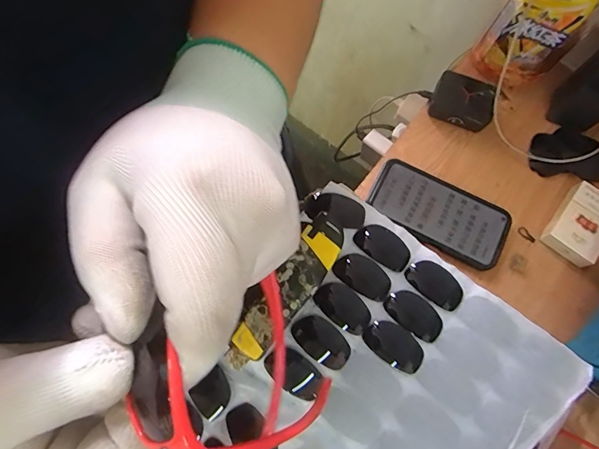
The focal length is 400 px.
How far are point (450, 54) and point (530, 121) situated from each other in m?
0.21

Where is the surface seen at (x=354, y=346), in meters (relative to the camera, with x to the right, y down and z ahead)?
(0.049, 0.109, 0.357)

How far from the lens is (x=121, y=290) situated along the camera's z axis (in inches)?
5.02

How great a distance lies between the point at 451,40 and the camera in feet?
2.19

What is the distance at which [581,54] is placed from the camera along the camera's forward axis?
1.749 feet

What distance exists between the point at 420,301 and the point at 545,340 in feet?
0.37

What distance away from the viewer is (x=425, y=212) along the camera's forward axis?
19.09 inches

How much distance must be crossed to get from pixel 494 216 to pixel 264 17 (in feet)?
1.22

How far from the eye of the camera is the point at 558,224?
0.48 metres

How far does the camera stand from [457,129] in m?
0.53

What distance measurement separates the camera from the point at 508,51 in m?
0.49

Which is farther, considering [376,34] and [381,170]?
[376,34]

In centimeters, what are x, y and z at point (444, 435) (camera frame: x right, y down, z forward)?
(12.3, 18.0, 34.2)

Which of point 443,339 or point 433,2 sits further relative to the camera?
point 433,2

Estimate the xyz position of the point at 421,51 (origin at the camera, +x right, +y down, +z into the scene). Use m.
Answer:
(0.221, -0.313, 0.728)

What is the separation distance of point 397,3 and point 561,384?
0.63 m

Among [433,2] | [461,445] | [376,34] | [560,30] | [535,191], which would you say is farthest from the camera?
[376,34]

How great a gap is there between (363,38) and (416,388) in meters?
0.67

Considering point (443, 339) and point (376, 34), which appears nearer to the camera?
point (443, 339)

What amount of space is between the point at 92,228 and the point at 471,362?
0.34 metres

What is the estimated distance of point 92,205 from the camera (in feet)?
0.45

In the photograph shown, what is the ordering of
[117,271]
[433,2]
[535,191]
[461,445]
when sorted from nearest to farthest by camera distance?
[117,271]
[461,445]
[535,191]
[433,2]

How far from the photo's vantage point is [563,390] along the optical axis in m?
0.35
